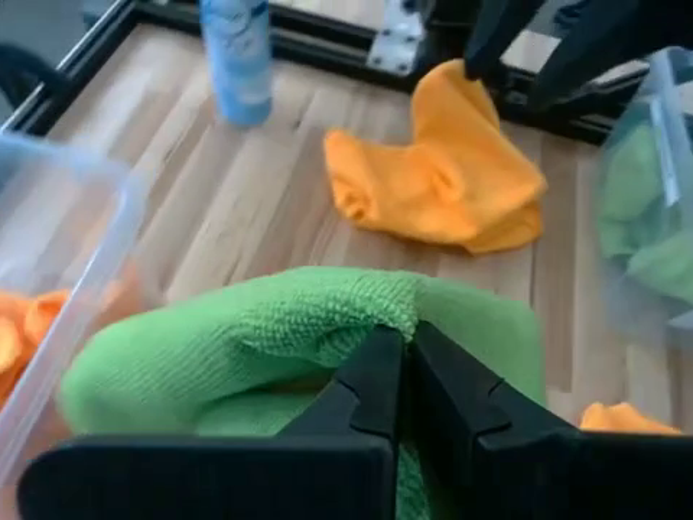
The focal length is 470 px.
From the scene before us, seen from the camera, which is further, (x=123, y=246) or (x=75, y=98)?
(x=75, y=98)

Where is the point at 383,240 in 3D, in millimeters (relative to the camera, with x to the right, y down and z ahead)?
(36, -18, 447)

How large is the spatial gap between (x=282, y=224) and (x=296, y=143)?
0.102m

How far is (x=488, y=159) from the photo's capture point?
0.438m

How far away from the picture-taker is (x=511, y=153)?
17.12 inches

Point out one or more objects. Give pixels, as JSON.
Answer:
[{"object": "green towel", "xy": [360, 332]}]

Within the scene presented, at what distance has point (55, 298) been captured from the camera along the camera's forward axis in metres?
0.314

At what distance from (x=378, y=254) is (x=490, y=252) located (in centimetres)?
10.9

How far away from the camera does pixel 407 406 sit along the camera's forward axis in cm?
9.0

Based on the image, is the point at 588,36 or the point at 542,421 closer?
the point at 542,421

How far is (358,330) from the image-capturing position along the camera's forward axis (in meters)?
0.103

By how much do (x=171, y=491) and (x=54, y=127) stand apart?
21.46 inches

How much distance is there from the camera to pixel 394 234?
45.1 centimetres

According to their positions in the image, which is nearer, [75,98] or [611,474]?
[611,474]

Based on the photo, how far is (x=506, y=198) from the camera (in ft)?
1.409

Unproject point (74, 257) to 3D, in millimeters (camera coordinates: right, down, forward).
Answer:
(-235, -2, 411)

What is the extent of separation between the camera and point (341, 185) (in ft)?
1.485

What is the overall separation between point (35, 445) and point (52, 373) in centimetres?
6.8
